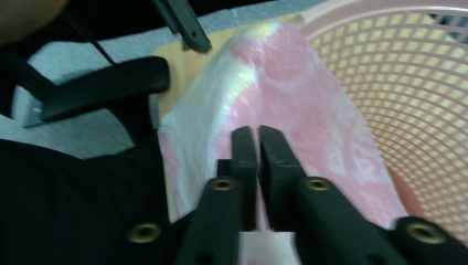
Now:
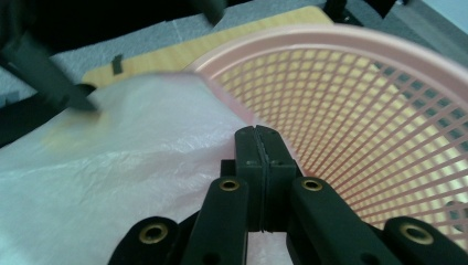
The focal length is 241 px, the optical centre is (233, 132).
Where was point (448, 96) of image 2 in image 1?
out of view
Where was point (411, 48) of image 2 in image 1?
out of view
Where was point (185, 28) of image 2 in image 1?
[245, 17]
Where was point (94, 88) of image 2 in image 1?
[165, 62]
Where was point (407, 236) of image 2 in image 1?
on the gripper
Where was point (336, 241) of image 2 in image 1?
on the gripper
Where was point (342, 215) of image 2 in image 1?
on the gripper
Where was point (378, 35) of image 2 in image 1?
out of view
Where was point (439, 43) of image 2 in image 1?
out of view
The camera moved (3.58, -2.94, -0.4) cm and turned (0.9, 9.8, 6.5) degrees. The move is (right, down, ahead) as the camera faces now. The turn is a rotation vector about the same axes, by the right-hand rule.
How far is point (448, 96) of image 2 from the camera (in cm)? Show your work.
In image 1: out of view, so can't triangulate
Depth by eye: about 18.7 cm
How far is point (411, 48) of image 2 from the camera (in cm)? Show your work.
In image 1: out of view, so can't triangulate
Depth by eye: about 19.3 cm
